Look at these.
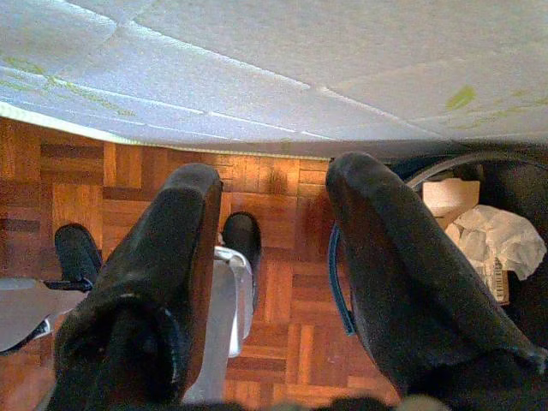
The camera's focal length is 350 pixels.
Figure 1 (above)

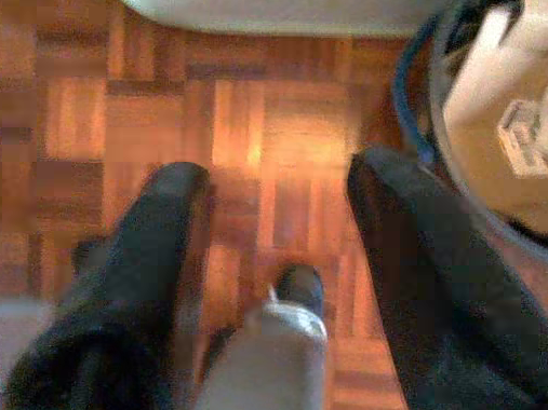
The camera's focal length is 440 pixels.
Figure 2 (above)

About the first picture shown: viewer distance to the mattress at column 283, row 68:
176 mm
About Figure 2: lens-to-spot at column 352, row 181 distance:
102 mm
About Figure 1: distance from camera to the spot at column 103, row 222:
666 mm
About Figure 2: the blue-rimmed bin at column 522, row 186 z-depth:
452 mm
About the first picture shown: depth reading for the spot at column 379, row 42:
140 mm
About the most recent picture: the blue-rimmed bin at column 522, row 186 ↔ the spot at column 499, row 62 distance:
130 mm
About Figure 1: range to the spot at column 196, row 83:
209 mm
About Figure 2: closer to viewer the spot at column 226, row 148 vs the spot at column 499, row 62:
The spot at column 499, row 62
